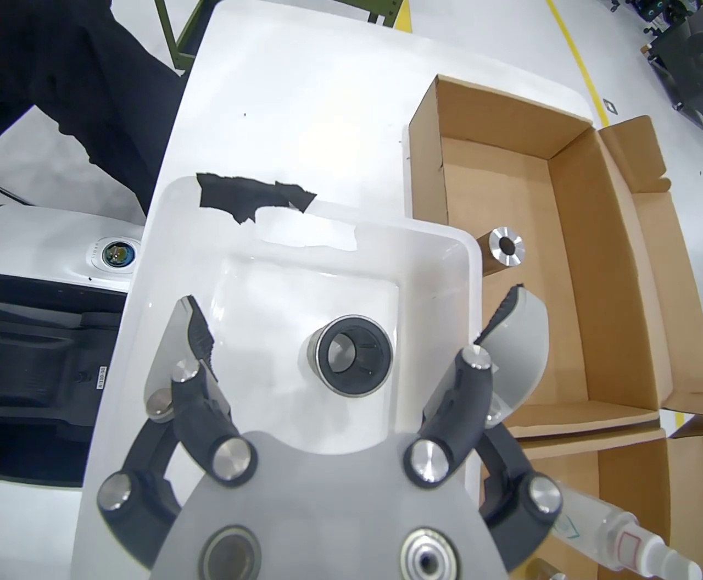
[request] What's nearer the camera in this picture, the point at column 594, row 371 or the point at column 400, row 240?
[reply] the point at column 400, row 240
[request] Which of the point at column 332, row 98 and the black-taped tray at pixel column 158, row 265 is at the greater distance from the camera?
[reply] the point at column 332, row 98
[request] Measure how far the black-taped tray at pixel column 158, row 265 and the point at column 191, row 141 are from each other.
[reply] 17.2 centimetres
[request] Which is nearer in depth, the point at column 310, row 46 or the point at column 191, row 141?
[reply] the point at column 191, row 141
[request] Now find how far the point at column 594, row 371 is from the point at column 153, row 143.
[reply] 64.1 centimetres
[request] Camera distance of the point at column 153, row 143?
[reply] 37.9 centimetres
